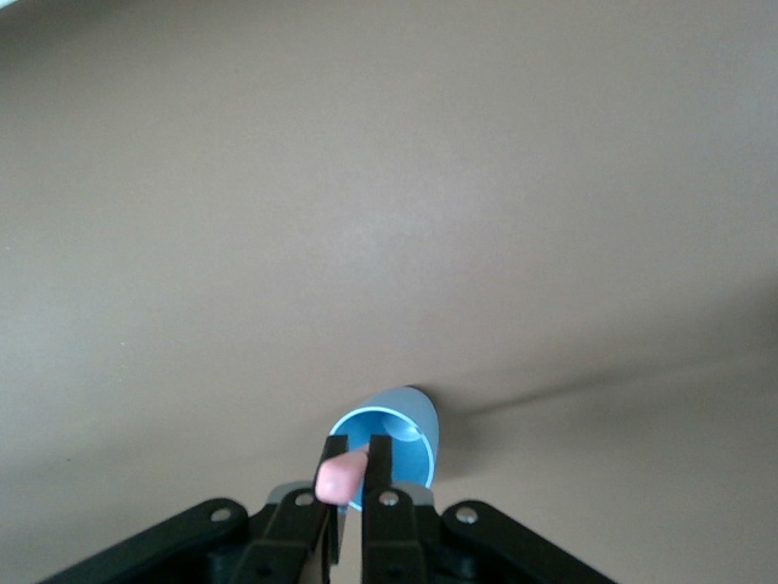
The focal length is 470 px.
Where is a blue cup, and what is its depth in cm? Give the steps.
Location: (401, 413)
Opposite edges: (363, 403), (436, 458)
Span in pixels = √((436 − 363)² + (458 − 403)²) = 91 px
Real span ≈ 6.3 cm
Distance from the camera = focal length × real span / span in pixels = 470 × 6.3 / 91 = 32.5 cm
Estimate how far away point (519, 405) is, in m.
0.406
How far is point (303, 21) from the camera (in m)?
0.421
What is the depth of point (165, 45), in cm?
45.2
